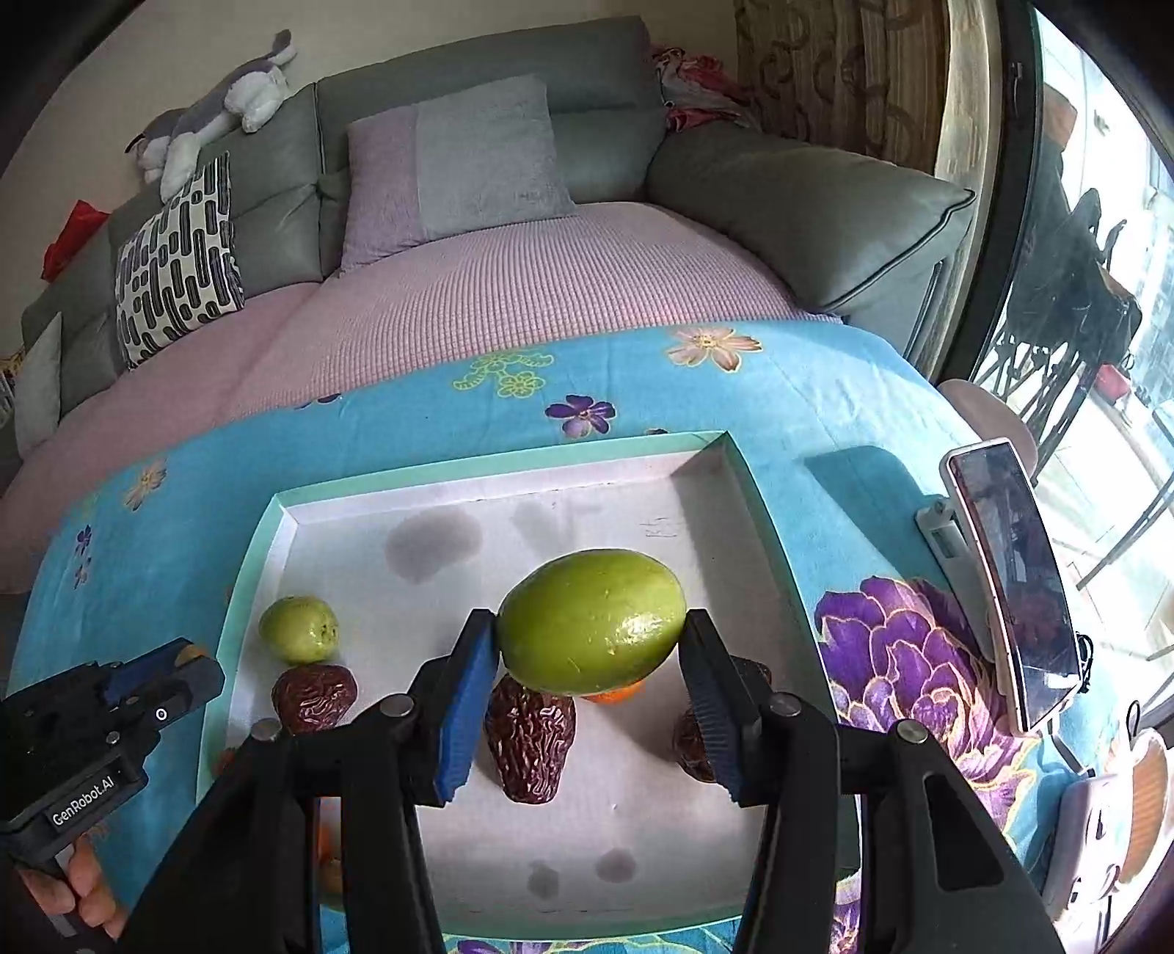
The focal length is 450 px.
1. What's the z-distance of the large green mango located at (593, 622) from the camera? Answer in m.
0.103m
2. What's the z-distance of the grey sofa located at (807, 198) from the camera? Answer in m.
0.407m
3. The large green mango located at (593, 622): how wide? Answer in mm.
47mm
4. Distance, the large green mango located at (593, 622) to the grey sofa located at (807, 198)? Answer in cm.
57.3cm
